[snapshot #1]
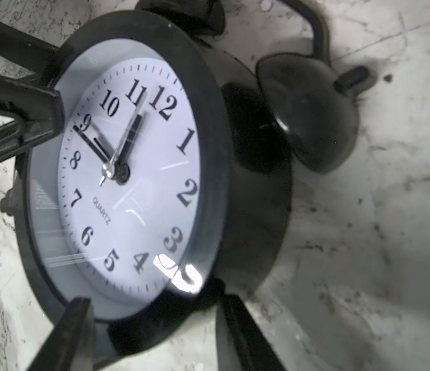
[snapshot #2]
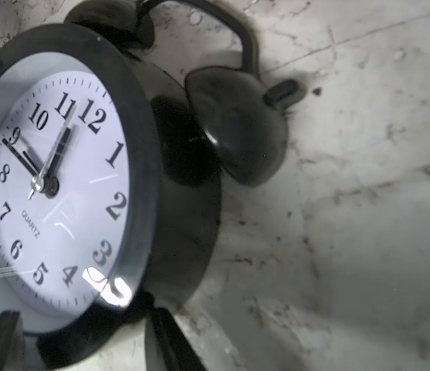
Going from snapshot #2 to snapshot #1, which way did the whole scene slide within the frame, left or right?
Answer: right
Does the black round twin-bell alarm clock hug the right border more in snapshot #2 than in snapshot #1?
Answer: no
